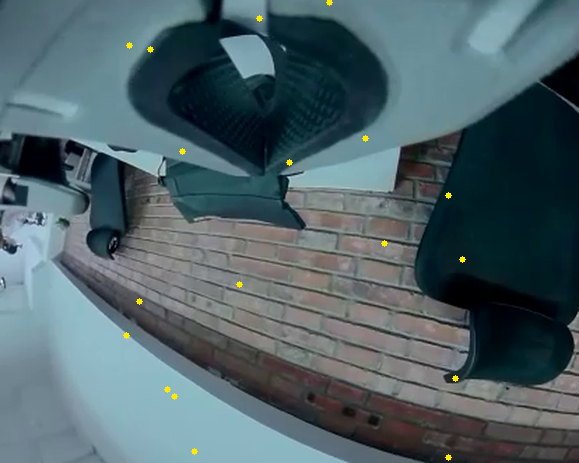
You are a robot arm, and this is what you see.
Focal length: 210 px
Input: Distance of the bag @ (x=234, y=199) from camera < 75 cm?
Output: Yes.
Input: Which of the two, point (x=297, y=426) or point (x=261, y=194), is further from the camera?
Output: That would be point (x=297, y=426).
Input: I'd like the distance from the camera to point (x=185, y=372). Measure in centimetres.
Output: Its depth is about 53.9 cm.
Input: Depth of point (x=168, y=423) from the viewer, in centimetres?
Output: 49.3 cm or so.
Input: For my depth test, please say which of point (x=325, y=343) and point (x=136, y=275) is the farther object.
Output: Farther: point (x=136, y=275)
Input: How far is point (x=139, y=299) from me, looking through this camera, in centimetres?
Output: The camera is 87.6 cm from point (x=139, y=299).
